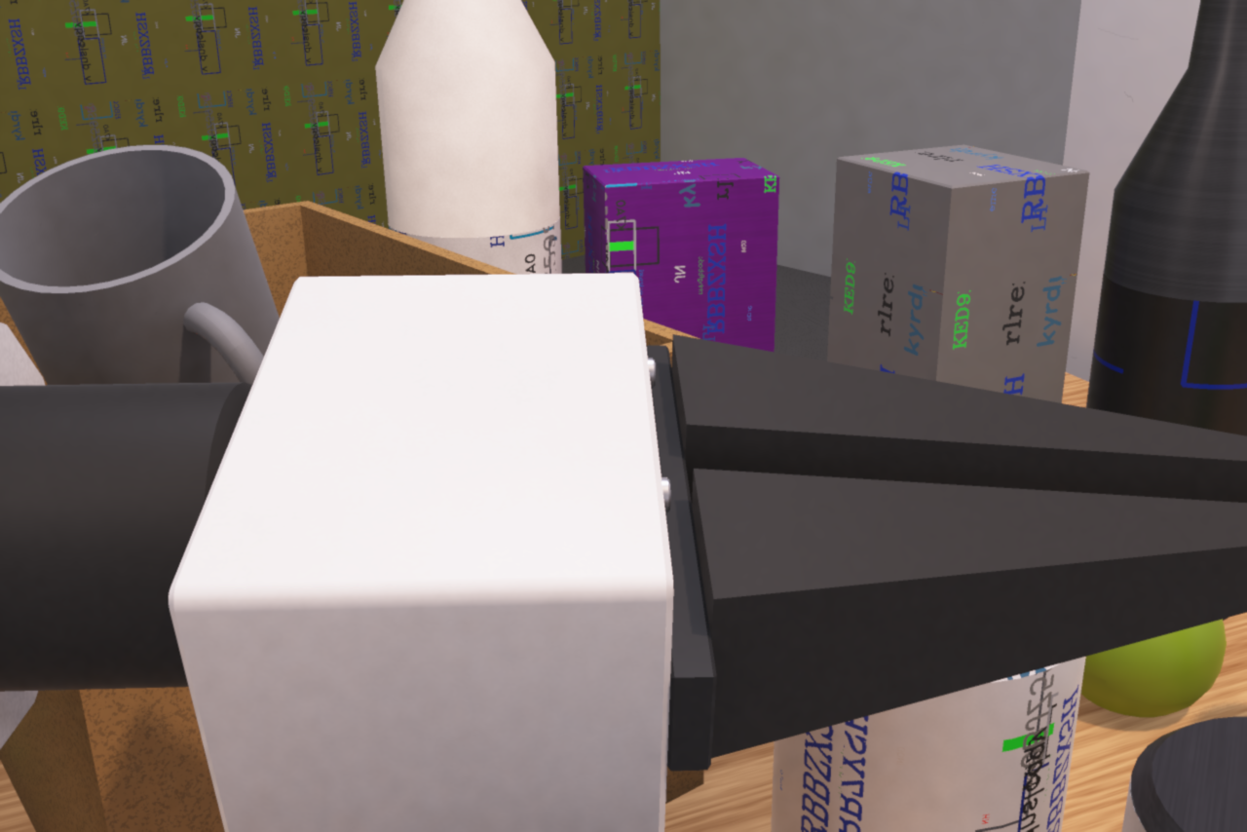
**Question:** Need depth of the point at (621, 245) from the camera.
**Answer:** Roughly 0.651 m from the viewpoint.

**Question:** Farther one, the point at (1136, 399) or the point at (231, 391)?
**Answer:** That would be the point at (1136, 399).

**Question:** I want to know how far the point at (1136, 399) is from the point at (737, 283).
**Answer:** Around 0.223 m.

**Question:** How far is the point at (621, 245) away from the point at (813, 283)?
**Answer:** Around 3.209 m, point to point.

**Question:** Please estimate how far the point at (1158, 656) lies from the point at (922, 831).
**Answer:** Approximately 0.176 m.

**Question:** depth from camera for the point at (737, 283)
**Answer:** 0.673 m.

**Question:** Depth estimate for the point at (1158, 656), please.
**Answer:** Estimated at 0.460 m.

